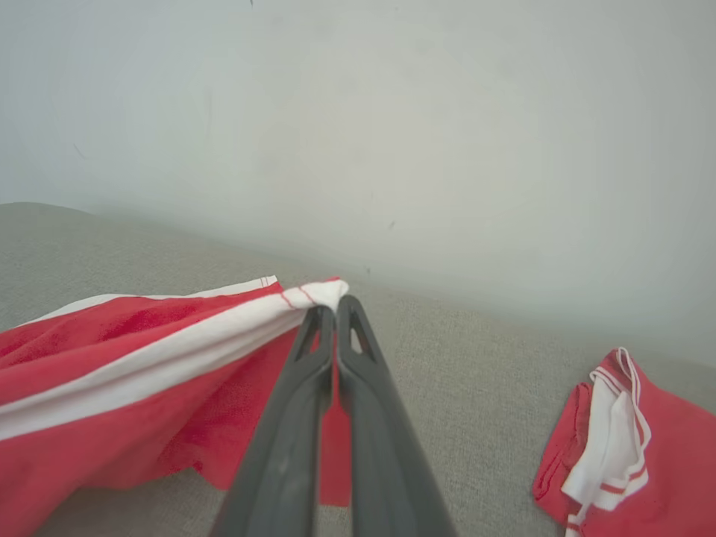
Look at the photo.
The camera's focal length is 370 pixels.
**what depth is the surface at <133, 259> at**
40.6 cm from the camera.

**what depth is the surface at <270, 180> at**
51.1 cm from the camera.

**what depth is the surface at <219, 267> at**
40.6 cm from the camera.

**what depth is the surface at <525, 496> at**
23.7 cm from the camera.

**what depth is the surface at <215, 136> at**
49.5 cm from the camera.

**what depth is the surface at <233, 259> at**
42.3 cm from the camera.

